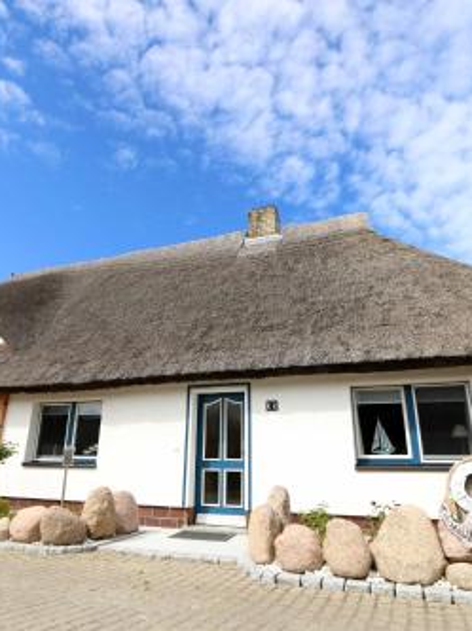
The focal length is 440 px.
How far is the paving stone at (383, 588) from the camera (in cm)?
459.2
